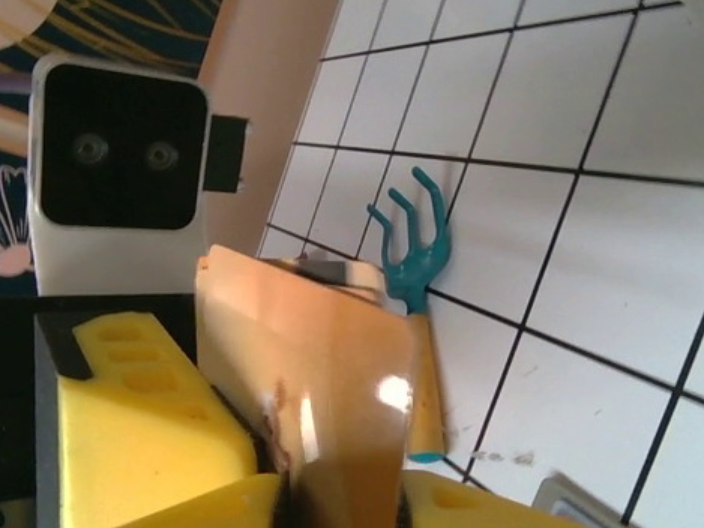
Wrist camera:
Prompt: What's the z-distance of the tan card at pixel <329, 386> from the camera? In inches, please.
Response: I'd estimate 3.2 inches.

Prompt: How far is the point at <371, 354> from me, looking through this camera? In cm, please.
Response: The depth is 7.4 centimeters.

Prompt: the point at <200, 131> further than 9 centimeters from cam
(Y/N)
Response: Y

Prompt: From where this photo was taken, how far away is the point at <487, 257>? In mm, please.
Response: It's 407 millimeters away.

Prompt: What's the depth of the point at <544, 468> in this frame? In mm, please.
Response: Its depth is about 330 millimeters.

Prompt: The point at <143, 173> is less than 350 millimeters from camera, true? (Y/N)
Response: Y

